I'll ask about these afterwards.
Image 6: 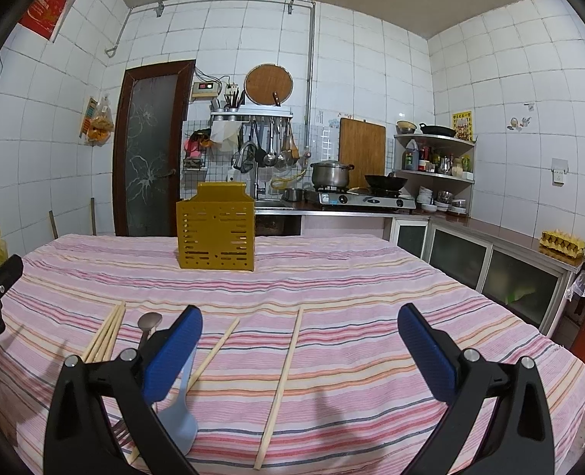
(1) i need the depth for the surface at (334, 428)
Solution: 5.3in
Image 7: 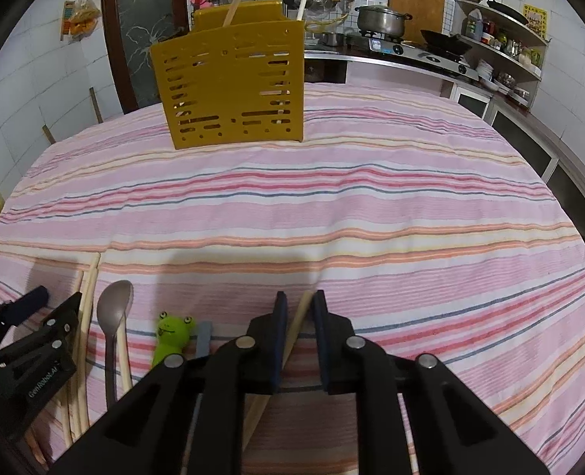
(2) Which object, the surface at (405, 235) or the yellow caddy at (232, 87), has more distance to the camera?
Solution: The yellow caddy at (232, 87)
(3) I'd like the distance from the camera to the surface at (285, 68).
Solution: 7.0in
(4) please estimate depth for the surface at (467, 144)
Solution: 9.5in
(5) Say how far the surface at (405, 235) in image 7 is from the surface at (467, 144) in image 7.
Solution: 8.9in
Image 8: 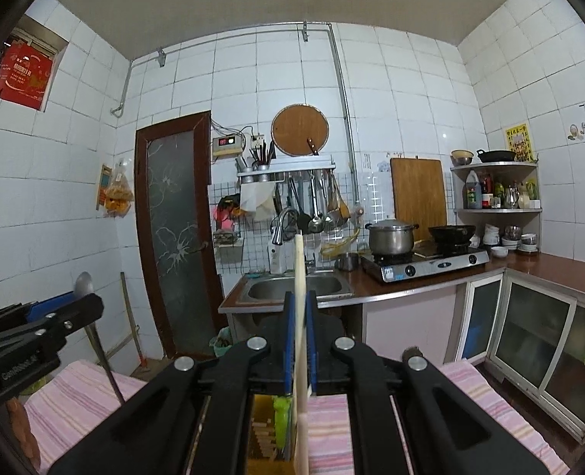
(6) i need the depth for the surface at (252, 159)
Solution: 55.5in
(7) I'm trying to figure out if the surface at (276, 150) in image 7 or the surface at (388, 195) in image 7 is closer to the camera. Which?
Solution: The surface at (388, 195) in image 7
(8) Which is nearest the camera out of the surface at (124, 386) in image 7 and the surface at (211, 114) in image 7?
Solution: The surface at (124, 386) in image 7
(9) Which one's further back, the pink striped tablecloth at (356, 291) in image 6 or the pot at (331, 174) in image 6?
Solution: The pot
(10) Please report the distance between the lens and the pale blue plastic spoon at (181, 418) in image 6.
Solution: 5.1in
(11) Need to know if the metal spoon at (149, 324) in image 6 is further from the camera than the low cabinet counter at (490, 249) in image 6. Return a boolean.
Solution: False
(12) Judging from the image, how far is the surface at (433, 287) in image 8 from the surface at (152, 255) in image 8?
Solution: 70.5in
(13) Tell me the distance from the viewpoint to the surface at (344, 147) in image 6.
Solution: 69.0in
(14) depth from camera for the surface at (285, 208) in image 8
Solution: 52.5in
